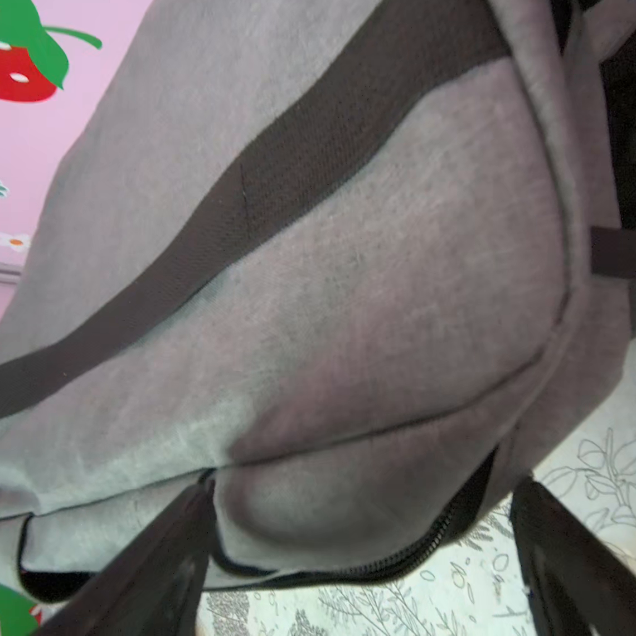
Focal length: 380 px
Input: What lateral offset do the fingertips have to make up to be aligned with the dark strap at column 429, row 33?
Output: In the left-right direction, the dark strap at column 429, row 33 is displaced from the claw by 14 mm right.
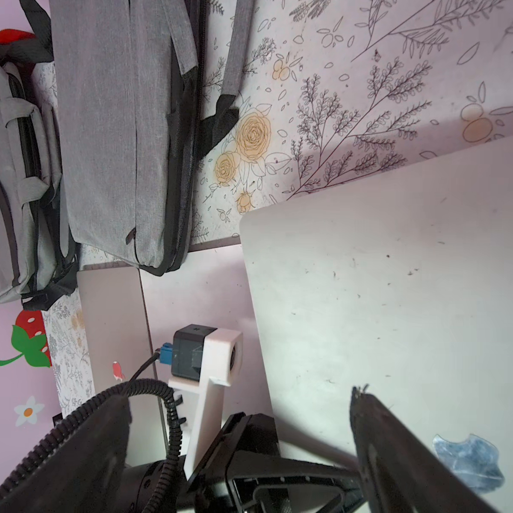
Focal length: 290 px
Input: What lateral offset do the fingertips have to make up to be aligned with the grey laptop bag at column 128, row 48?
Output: In the left-right direction, the grey laptop bag at column 128, row 48 is displaced from the claw by 118 mm left.
